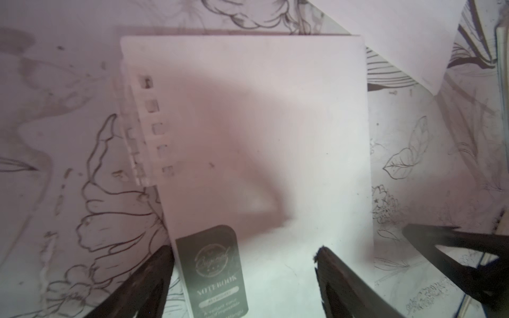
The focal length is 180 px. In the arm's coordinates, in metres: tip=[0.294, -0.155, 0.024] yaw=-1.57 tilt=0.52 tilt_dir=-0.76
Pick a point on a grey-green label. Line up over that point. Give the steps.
Grey-green label: at (212, 269)
Going straight down, the gripper lands at: (238, 244)
Offset right in the image ≈ -0.016 m
Offset up in the image ≈ -0.012 m
Image right, in the arm's axes = (cos(yaw), sin(yaw)) = (cos(-1.57), sin(-1.57)) = (0.001, -1.000)
Image up, in the arm's axes = (-sin(yaw), cos(yaw)) = (1.000, 0.001)
Move = offset right × image right + offset up × image up = -0.016 × (0.001, -1.000) + (-0.012) × (1.000, 0.001) = (-0.012, 0.016) m
New position = tip + move = (0.294, -0.155) + (-0.012, 0.016) = (0.282, -0.139) m
Length of the move = √((-0.012)² + 0.016²) = 0.02000 m
Lined up already (within 0.02 m)? 0.02000 ≥ 0.02, so no
